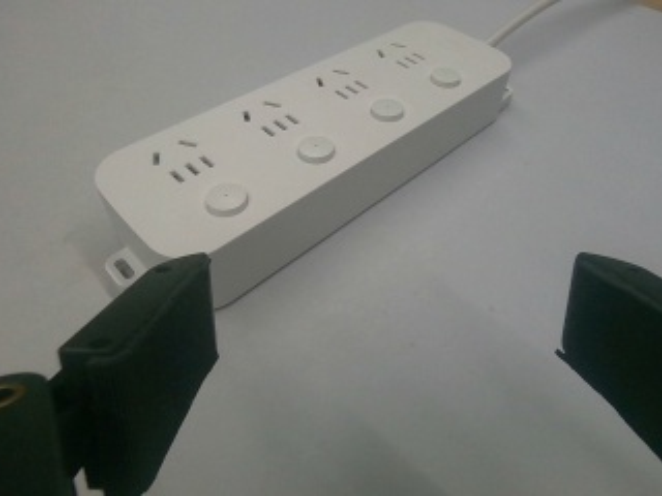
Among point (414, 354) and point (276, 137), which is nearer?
point (414, 354)

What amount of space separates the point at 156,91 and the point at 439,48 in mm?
158

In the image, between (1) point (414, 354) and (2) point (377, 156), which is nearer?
(1) point (414, 354)

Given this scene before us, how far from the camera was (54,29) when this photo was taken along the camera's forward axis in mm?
294

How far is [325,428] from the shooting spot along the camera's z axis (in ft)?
0.46

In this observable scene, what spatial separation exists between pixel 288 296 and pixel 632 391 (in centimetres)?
11.6

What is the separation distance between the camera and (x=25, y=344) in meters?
0.15

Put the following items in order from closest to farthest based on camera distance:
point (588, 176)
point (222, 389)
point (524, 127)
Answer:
point (222, 389) → point (588, 176) → point (524, 127)

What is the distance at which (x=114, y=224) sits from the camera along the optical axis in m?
0.17

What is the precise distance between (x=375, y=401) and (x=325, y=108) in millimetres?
123

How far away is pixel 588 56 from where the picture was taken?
11.75 inches

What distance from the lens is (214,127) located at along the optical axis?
0.19 metres

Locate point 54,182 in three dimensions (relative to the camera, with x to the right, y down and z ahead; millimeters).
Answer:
(-125, -30, 205)

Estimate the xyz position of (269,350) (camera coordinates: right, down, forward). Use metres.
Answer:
(-0.021, 0.036, 0.157)

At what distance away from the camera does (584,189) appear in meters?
0.22

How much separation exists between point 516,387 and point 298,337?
0.252ft

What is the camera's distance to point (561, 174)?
22.3 cm

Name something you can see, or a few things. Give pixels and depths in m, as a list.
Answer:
- power strip [315, 145]: 0.177 m
